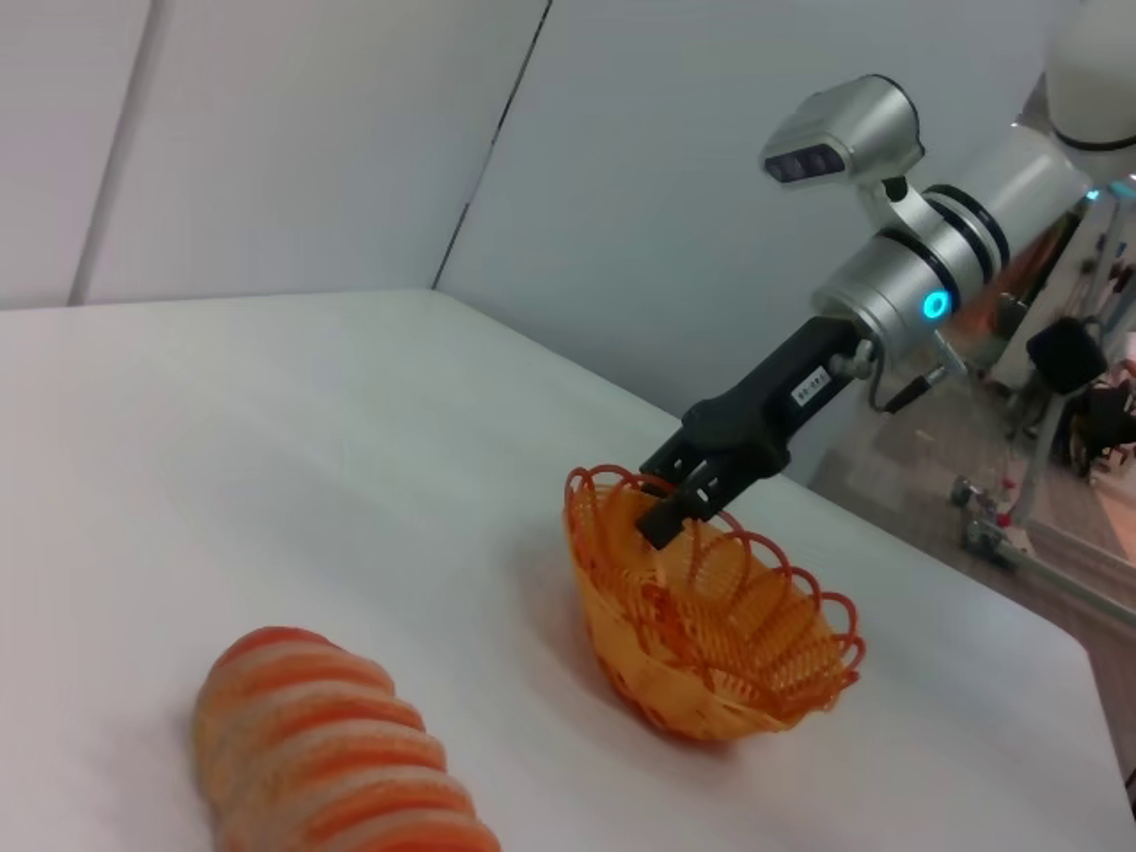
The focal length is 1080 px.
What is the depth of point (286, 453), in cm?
50.9
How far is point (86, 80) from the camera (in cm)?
49.3
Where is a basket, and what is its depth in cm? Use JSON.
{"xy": [703, 607], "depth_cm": 50.4}
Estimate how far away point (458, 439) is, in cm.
62.2
